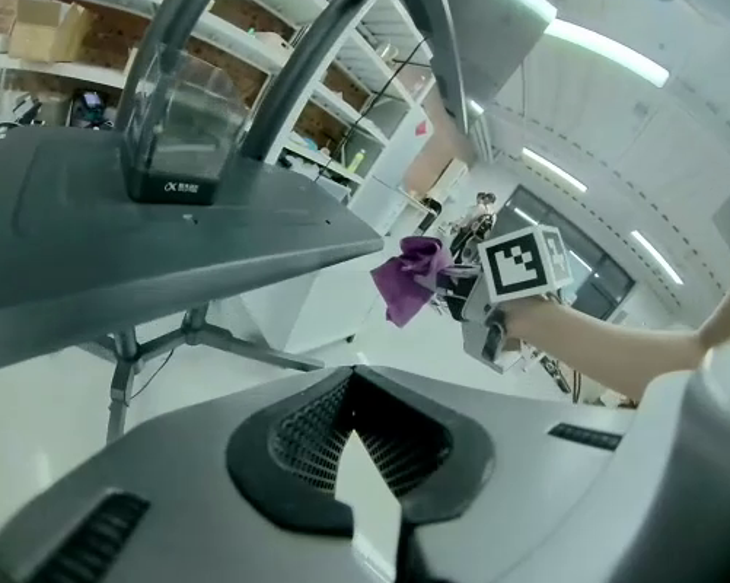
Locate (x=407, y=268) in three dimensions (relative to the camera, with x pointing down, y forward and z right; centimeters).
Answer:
(-3.1, 30.2, 5.9)

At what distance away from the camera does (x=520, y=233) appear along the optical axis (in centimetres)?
18.8

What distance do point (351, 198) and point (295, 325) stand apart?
165.3 centimetres

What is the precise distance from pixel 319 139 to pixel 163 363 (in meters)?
2.211

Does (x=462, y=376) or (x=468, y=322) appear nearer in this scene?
(x=468, y=322)

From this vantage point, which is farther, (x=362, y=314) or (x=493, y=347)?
(x=362, y=314)

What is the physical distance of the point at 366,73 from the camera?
1.342 metres

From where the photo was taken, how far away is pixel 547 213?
3.981m

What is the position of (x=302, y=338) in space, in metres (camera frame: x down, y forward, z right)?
(0.168, 0.745, -0.215)

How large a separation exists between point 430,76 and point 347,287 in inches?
80.45

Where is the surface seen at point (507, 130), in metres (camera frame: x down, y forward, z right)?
(-2.678, 2.855, 2.557)

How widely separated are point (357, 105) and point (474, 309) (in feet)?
8.157

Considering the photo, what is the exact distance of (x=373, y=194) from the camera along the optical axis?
2.152 meters

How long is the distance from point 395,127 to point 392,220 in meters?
1.329

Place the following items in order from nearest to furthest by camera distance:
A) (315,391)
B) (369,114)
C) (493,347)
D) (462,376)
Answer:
(315,391) → (493,347) → (462,376) → (369,114)

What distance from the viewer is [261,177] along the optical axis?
10.41 inches

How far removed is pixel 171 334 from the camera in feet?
1.521

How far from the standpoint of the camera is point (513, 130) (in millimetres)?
2745

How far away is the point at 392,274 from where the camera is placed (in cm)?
32.4

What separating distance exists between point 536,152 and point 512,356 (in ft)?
13.079

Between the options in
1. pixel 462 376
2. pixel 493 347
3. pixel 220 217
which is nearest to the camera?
pixel 220 217

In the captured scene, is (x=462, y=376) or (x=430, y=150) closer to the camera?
(x=462, y=376)

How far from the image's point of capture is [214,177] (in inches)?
4.90
